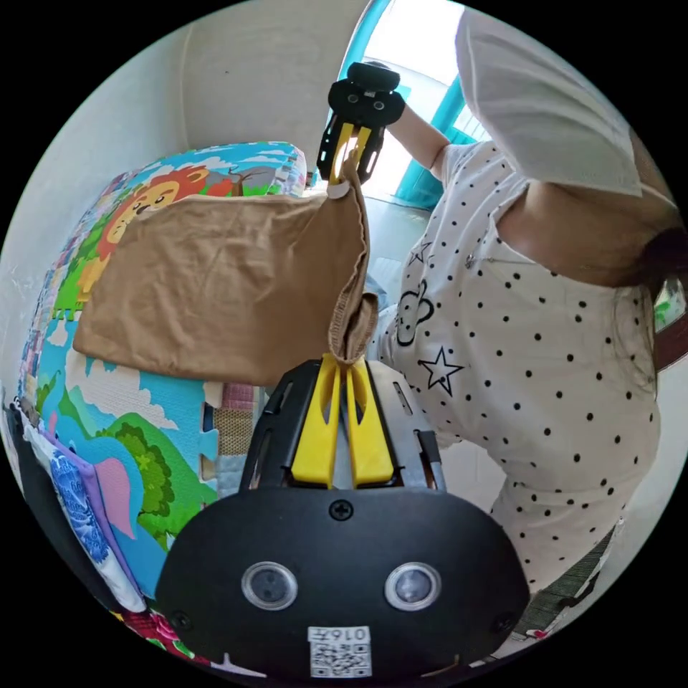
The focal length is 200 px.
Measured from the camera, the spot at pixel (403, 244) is 164 cm away.
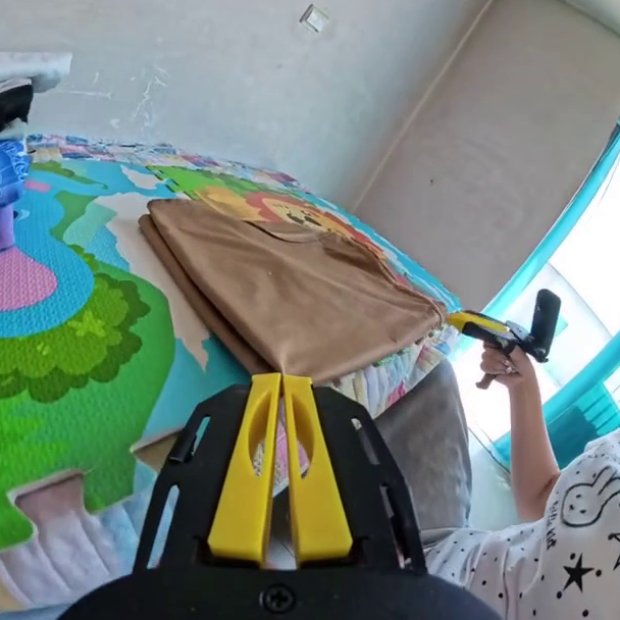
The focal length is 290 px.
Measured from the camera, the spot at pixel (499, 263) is 176 cm away.
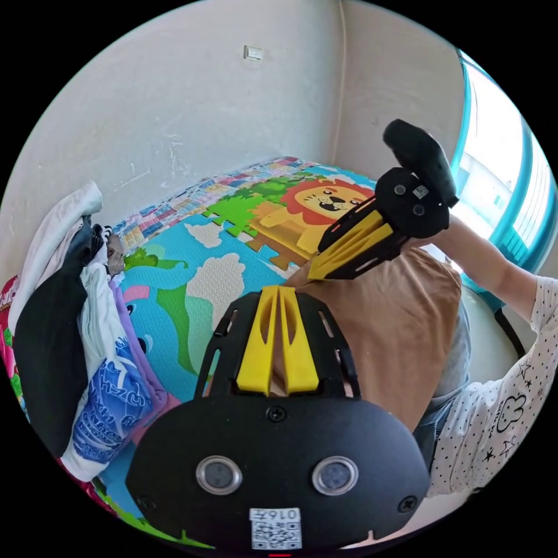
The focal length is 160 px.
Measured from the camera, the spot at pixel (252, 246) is 41 cm away.
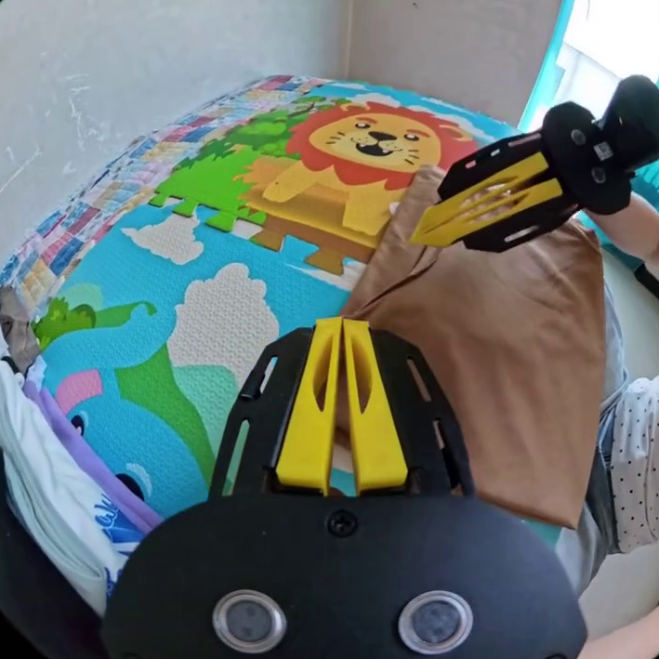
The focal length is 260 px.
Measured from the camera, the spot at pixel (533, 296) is 27 cm away.
